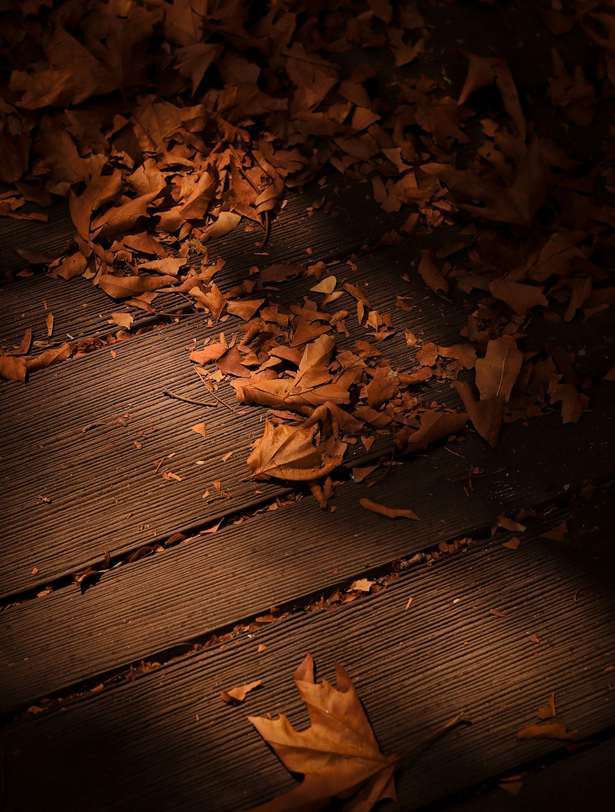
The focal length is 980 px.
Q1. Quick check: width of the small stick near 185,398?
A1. 0.3 centimetres

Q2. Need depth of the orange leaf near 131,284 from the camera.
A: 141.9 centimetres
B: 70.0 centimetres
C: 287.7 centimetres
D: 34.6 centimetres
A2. B: 70.0 centimetres

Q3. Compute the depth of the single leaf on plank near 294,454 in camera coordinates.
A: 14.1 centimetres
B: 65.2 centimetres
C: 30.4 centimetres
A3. B: 65.2 centimetres

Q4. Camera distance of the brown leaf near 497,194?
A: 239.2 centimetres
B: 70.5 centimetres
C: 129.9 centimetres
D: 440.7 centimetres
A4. B: 70.5 centimetres

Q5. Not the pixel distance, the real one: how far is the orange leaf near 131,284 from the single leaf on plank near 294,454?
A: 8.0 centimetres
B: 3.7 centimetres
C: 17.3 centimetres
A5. C: 17.3 centimetres

